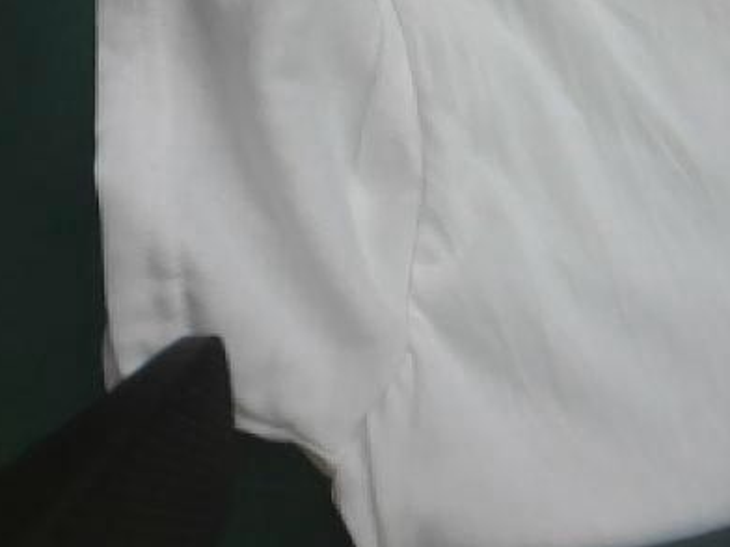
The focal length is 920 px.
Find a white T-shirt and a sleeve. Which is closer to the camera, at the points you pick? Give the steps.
White T-shirt: at (578, 75), depth ~ 29.8 cm
Sleeve: at (259, 162), depth ~ 26.2 cm
Compare the depths: 26.2 < 29.8
Closer to the camera: sleeve
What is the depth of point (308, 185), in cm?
26.1
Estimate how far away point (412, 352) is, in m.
0.260
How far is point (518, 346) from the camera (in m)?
0.267
